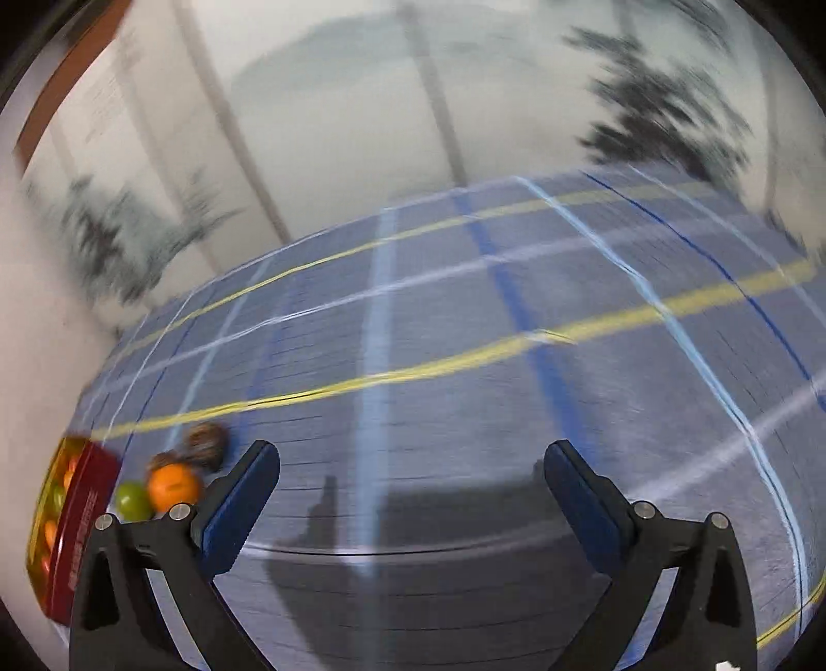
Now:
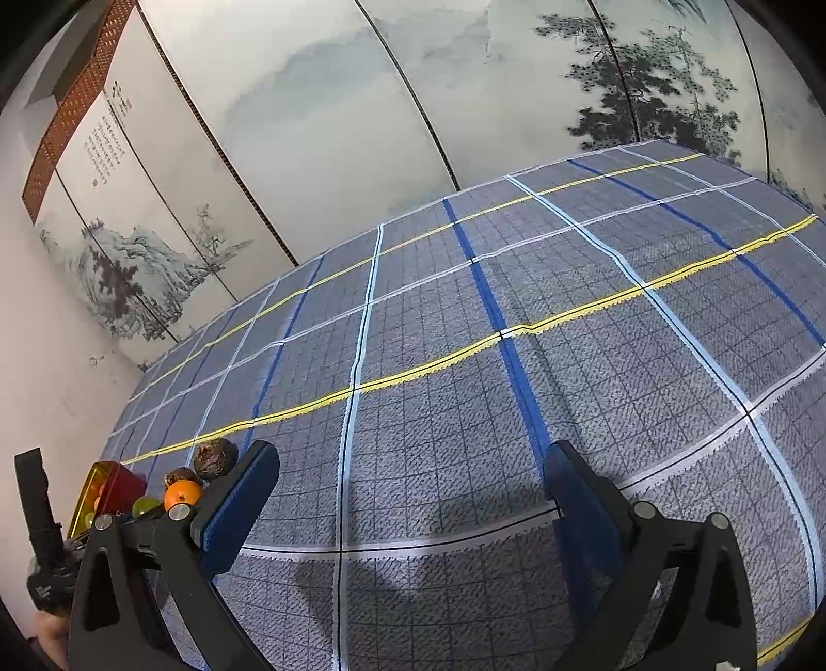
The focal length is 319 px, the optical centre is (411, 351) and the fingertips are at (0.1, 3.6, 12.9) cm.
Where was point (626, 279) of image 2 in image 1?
[643, 298]
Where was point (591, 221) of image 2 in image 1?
[606, 235]
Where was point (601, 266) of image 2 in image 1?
[618, 281]
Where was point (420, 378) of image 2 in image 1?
[441, 375]
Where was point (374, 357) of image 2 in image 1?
[387, 348]
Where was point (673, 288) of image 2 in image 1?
[685, 312]
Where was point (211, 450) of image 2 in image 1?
[200, 436]
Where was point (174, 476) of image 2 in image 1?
[159, 461]
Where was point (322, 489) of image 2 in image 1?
[334, 486]
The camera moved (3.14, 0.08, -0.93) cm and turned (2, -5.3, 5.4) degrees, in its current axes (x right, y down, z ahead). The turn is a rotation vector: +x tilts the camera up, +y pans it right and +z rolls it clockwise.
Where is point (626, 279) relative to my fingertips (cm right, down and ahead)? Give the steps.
Same point in image 1: (643, 298)
Lens distortion: too large to triangulate
Depth by eye ~ 17.4 cm
Right of the camera ~ 14.5 cm
Down from the camera ~ -4.8 cm
Offset = (right, down, depth) - fingertips = (14.5, -4.8, 17.4) - (0.1, 3.6, 12.9) = (14.4, -8.4, 4.5) cm
Would closing now pinch that exact spot? no
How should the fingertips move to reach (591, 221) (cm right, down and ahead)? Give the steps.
Same point in image 1: (606, 235)
Lens distortion: too large to triangulate
Depth by eye ~ 23.9 cm
Right of the camera ~ 16.4 cm
Down from the camera ~ -11.8 cm
Offset = (right, down, depth) - fingertips = (16.4, -11.8, 23.9) - (0.1, 3.6, 12.9) = (16.3, -15.4, 11.0) cm
Would closing now pinch that exact spot? no
